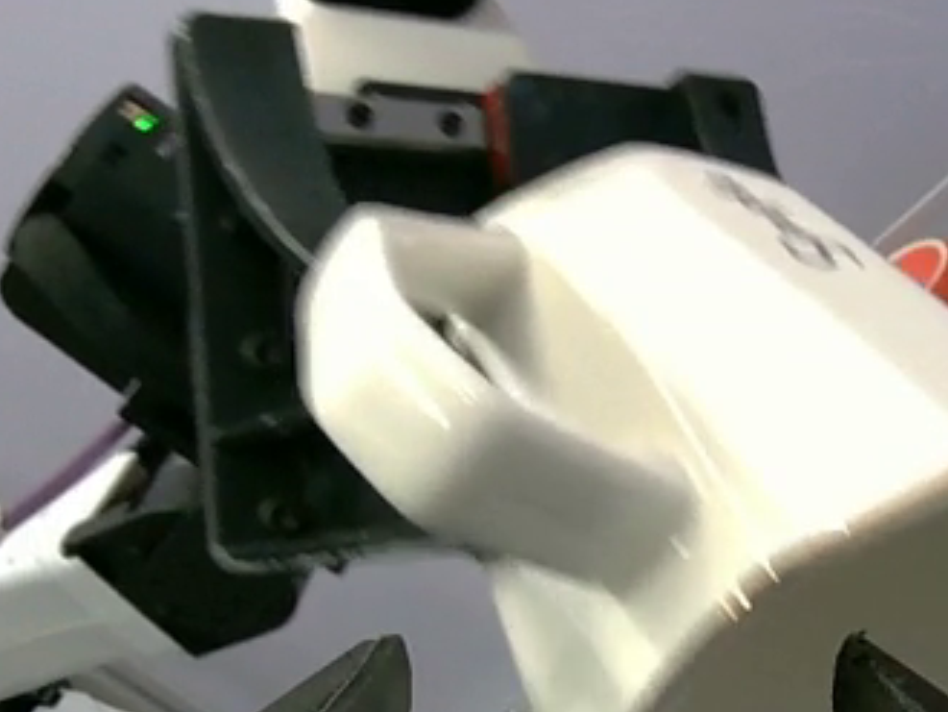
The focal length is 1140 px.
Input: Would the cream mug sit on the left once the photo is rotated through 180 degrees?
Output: yes
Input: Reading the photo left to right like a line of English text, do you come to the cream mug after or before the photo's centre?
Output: after
